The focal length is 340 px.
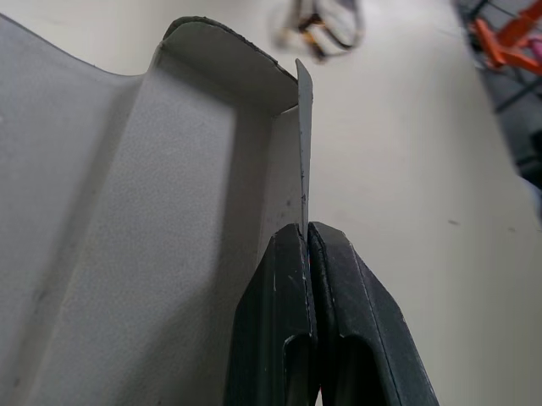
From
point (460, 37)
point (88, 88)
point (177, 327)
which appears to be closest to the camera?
point (177, 327)

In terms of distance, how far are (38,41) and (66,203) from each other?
8.4 cm

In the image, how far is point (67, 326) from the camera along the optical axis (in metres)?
0.08

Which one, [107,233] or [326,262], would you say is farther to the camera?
[107,233]

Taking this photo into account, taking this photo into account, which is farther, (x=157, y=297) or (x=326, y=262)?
(x=157, y=297)

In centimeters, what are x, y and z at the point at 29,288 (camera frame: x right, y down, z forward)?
(-6.3, 2.2, 8.6)

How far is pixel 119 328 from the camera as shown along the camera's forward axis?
3.33 inches

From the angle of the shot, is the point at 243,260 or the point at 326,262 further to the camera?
the point at 243,260

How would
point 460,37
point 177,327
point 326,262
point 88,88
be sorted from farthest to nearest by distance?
point 460,37 > point 88,88 > point 177,327 > point 326,262

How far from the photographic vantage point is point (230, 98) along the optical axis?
143mm

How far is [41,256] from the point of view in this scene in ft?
0.30

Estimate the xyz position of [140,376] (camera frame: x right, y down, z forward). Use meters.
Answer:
(-0.032, 0.042, 0.081)

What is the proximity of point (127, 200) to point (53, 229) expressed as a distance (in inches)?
0.83

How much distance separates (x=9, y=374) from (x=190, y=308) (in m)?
0.04

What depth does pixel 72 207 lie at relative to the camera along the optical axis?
3.84 inches

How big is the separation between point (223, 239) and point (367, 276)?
0.06m

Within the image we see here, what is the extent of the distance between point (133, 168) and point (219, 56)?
6.0cm

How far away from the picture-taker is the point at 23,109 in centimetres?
11.4

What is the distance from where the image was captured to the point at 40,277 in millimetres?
88

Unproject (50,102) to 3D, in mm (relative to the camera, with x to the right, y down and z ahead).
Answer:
(-80, -37, 119)

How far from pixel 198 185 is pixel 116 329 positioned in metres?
0.05

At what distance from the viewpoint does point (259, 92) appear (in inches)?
5.65

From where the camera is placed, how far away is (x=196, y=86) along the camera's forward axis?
138mm
